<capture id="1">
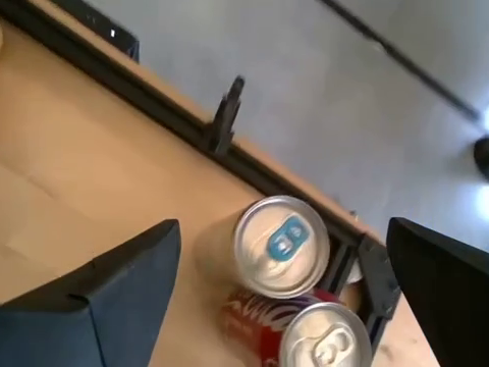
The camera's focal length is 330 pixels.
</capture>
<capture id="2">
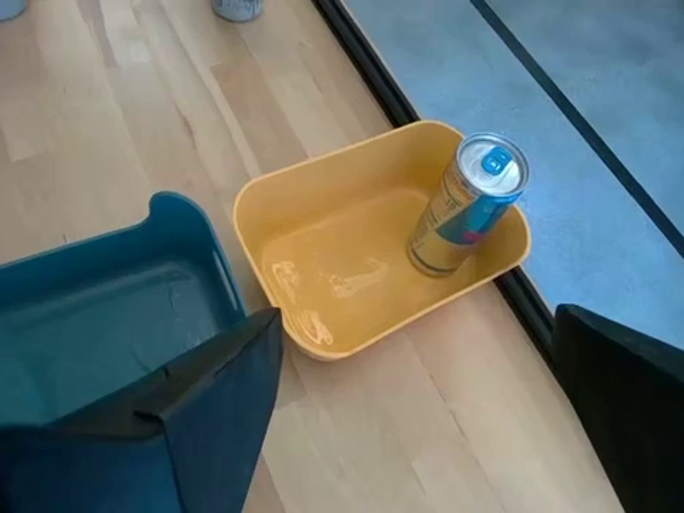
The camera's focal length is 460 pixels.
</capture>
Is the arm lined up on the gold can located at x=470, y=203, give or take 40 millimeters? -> No
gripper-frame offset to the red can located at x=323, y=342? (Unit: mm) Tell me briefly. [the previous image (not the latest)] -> Roughly 26 millimeters right, 88 millimeters down and 41 millimeters forward.
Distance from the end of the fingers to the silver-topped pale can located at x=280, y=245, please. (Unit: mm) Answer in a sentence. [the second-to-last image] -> The gap is 73 millimeters.
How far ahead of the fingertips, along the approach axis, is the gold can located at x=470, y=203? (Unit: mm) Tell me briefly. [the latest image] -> Roughly 212 millimeters.
